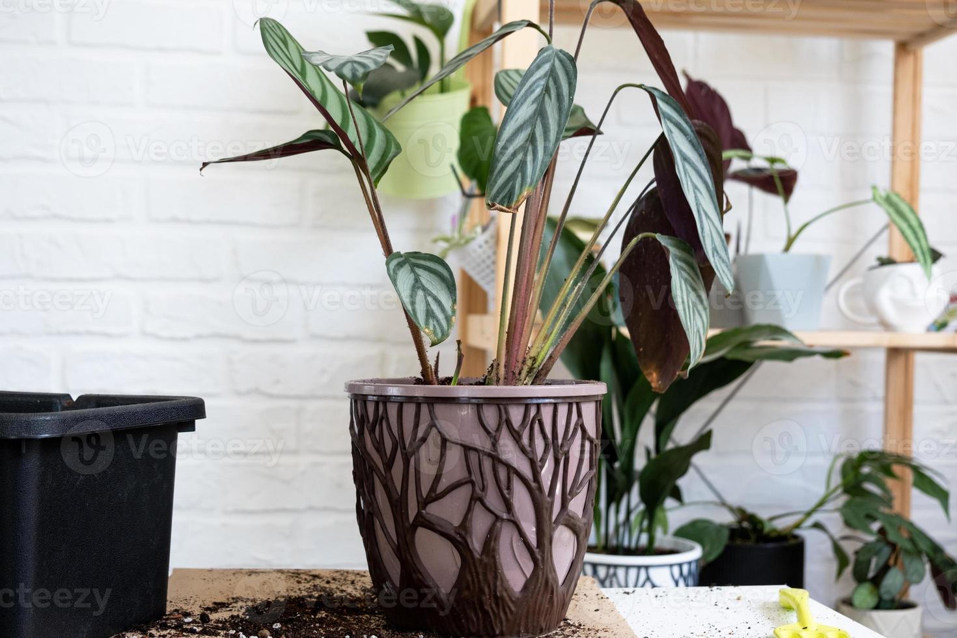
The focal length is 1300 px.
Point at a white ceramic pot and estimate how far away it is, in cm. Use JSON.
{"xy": [648, 566], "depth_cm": 145.8}
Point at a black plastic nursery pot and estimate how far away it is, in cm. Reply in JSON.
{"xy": [757, 564], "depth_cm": 157.3}
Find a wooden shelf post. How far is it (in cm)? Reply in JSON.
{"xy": [900, 250], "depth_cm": 173.9}
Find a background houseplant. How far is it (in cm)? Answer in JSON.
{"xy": [663, 458], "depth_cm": 147.3}
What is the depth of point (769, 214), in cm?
176.5
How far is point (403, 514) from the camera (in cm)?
111.3
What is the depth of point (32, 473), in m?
1.044
